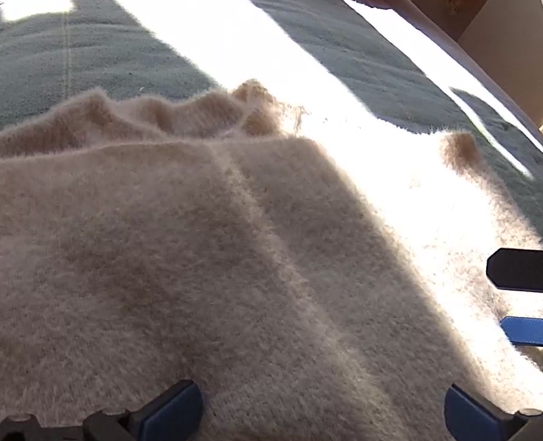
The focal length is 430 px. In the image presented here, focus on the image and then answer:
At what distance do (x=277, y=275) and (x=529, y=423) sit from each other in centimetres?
12.8

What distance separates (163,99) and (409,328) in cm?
21.4

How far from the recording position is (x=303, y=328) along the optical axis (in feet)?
0.576

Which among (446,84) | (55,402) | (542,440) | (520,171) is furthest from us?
(446,84)

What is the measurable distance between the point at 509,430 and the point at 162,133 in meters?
0.233

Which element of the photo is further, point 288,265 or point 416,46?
point 416,46

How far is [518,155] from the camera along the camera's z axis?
510mm

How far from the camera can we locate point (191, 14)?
0.427 m

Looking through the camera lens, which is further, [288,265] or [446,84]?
[446,84]

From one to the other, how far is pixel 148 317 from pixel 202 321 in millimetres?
21

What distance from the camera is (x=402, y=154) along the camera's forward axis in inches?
11.64

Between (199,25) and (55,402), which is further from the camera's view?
(199,25)

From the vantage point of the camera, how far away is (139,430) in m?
0.094

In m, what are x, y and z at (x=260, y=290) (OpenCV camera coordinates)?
(-0.005, 0.029, 0.182)

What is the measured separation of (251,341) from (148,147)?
0.377 feet

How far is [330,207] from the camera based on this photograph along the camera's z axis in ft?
0.756

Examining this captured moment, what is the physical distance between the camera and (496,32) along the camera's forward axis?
5.334 feet

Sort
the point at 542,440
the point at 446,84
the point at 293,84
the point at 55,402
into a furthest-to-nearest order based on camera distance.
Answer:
the point at 446,84, the point at 293,84, the point at 55,402, the point at 542,440

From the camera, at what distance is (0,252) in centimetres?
15.3

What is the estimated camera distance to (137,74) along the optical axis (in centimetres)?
32.0

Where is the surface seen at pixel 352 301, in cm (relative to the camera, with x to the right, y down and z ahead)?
(3.7, 3.7, 19.4)

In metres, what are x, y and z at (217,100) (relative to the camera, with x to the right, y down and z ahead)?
(-0.039, -0.085, 0.298)

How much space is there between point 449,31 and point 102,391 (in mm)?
2192
